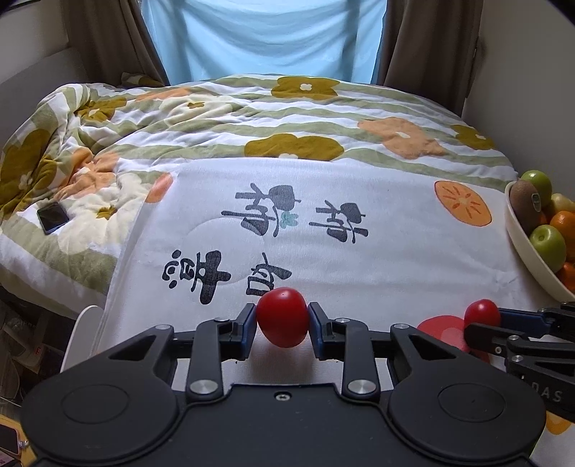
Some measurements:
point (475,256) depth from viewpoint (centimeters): 21.6
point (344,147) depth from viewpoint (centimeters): 66.2
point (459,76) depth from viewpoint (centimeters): 98.4
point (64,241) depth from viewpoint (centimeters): 43.9
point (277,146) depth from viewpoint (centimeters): 66.8
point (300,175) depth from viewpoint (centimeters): 28.0
